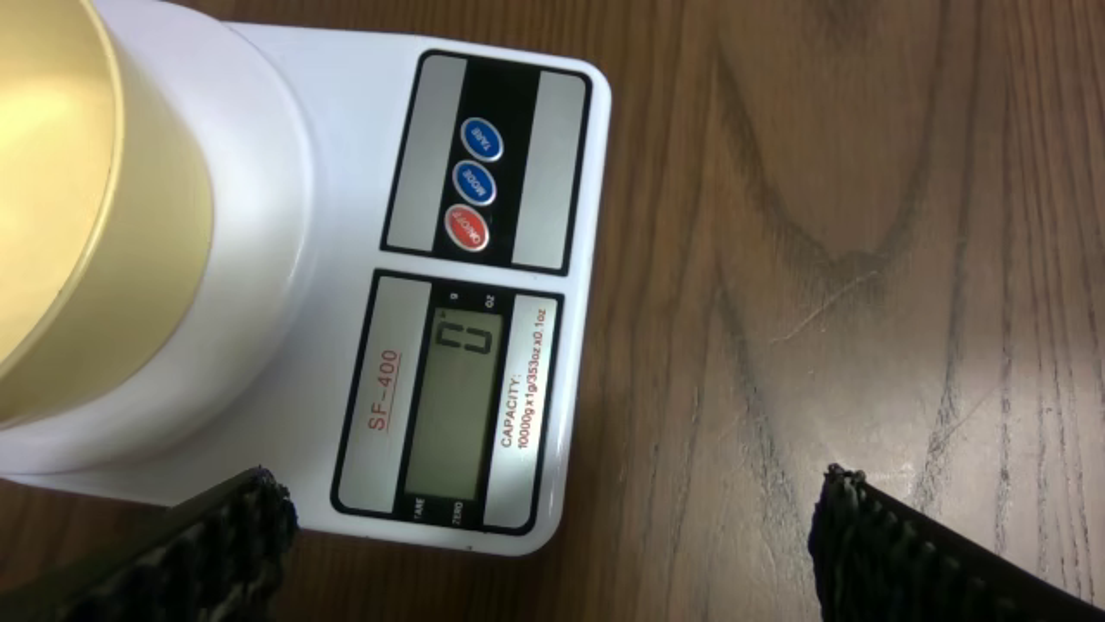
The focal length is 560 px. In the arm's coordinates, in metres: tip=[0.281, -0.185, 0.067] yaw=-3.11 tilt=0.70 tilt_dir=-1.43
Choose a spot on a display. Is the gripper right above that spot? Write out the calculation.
Display: pixel (461, 356)
Spot straight below the gripper: (575, 484)
Error right in the picture: about -0.032 m
Error up in the picture: about 0.036 m
Picture right, in the arm's axes = (cos(yaw), sin(yaw)) = (cos(-3.11), sin(-3.11)) = (-1.000, -0.032)
Picture up, in the arm's axes = (-sin(yaw), cos(yaw)) = (0.032, -1.000)
Move = error right * picture right + error up * picture up = -0.032 * (-1.000, -0.032) + 0.036 * (0.032, -1.000) = (0.033, -0.035) m
New position = tip + move = (0.281, -0.185) + (0.033, -0.035) = (0.314, -0.220) m
Distance to move = sqrt(0.033^2 + (-0.035)^2) = 0.048 m
Lined up (within 0.02 m)? 0.048 >= 0.02, so no
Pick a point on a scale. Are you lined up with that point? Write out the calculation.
Scale: pixel (404, 149)
Spot straight below the gripper: (575, 484)
Error right in the picture: about -0.051 m
Error up in the picture: about 0.100 m
Picture right, in the arm's axes = (cos(yaw), sin(yaw)) = (cos(-3.11), sin(-3.11)) = (-1.000, -0.032)
Picture up, in the arm's axes = (-sin(yaw), cos(yaw)) = (0.032, -1.000)
Move = error right * picture right + error up * picture up = -0.051 * (-1.000, -0.032) + 0.100 * (0.032, -1.000) = (0.054, -0.098) m
New position = tip + move = (0.281, -0.185) + (0.054, -0.098) = (0.335, -0.283) m
Distance to move = sqrt(0.054^2 + (-0.098)^2) = 0.112 m
Lined up (within 0.02 m)? 0.112 >= 0.02, so no
